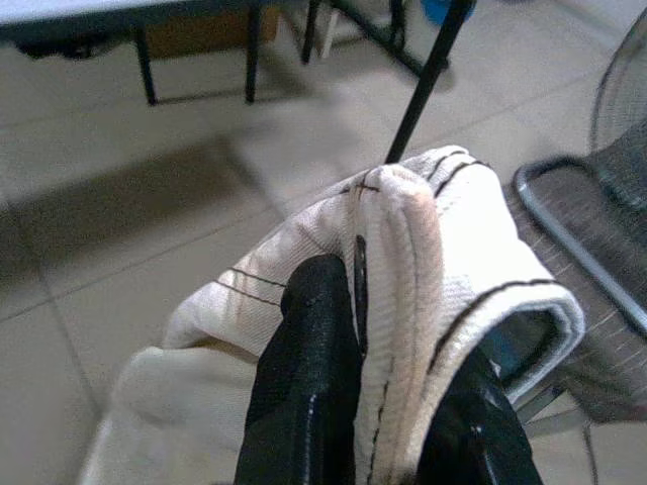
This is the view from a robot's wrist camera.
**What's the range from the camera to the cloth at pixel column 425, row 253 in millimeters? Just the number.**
59

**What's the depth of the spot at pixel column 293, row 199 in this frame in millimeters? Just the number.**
1034

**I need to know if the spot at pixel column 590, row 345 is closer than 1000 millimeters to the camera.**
Yes.

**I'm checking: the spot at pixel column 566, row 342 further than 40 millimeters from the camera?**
Yes.

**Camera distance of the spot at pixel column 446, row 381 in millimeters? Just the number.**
57

